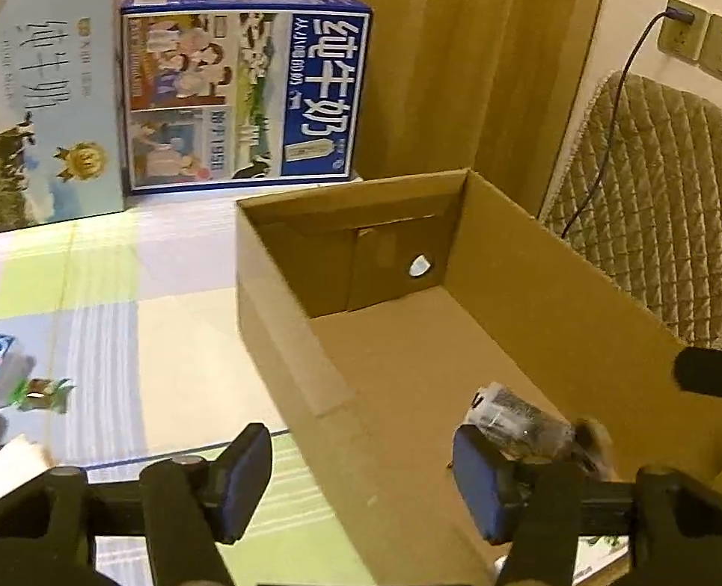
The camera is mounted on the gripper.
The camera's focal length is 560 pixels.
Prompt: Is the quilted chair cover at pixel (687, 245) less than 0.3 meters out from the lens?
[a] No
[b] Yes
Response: a

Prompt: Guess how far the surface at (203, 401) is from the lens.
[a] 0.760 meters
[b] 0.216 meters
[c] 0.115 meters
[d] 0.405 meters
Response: d

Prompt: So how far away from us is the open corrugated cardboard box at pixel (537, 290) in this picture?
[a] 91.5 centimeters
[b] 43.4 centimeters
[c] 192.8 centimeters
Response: b

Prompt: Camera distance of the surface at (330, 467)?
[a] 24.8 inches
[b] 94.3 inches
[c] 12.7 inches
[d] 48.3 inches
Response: c

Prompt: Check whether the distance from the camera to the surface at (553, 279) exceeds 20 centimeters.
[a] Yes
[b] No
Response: a

